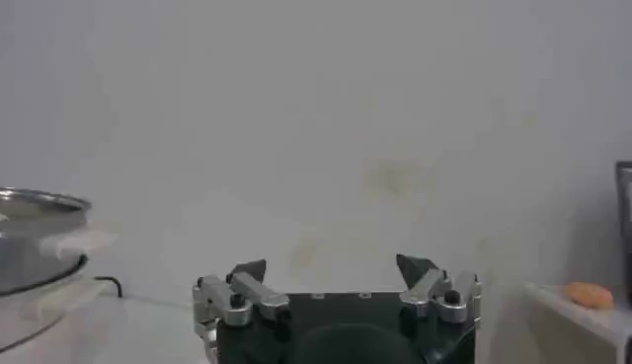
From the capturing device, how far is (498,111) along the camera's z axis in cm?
62.2

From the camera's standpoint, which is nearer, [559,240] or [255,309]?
[255,309]

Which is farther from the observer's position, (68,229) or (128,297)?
(128,297)

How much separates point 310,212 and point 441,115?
0.319 m

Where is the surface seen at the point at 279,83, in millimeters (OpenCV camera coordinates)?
(-76, -202, 634)

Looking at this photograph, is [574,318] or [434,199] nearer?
[574,318]

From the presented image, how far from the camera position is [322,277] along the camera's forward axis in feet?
2.127

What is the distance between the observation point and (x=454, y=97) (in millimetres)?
624

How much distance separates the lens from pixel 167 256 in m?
0.656

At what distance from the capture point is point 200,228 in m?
0.652

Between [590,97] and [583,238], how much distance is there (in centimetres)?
27.6

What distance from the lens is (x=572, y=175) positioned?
625mm

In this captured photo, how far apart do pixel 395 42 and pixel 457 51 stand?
122mm

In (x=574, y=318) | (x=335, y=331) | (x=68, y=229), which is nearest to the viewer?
(x=335, y=331)

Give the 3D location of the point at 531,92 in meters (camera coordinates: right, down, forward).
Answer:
(0.415, -0.182, 0.619)

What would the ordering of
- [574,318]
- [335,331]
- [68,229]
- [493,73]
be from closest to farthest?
[335,331] < [68,229] < [574,318] < [493,73]

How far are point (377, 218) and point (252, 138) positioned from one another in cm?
29.4

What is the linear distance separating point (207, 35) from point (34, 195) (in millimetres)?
407

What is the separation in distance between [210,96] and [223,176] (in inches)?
6.34

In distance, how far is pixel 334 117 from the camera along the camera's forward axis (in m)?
0.633

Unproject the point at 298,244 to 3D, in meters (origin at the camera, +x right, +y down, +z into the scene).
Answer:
(-0.039, 0.116, 0.647)

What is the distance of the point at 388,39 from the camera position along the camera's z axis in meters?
0.623

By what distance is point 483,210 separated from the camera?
2.075 ft
